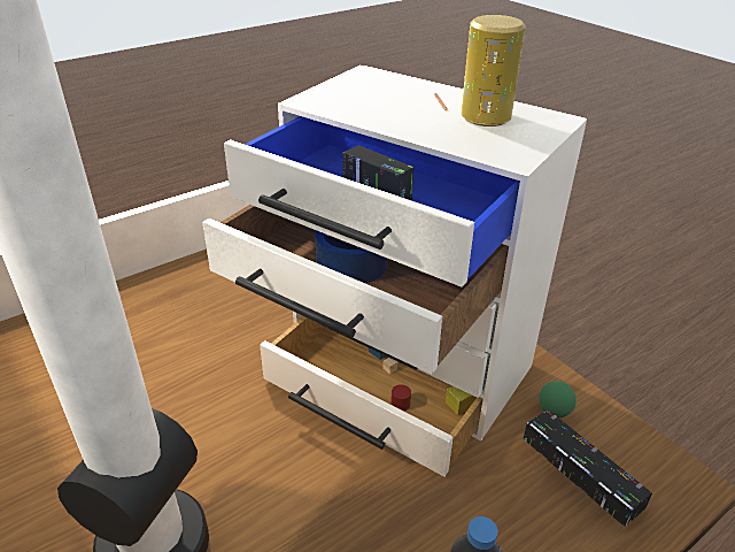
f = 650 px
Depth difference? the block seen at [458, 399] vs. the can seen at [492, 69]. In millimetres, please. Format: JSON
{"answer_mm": 212}
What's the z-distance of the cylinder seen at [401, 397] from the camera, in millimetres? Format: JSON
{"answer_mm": 1000}
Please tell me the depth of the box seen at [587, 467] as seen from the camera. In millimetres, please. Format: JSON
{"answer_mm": 901}
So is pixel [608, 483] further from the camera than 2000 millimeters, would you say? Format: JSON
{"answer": false}
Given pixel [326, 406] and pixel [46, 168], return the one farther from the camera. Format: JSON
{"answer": "pixel [326, 406]"}
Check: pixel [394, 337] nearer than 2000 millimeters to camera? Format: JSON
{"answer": true}
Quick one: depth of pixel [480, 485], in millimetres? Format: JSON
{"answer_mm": 918}
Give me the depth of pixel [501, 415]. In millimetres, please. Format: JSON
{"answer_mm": 1024}
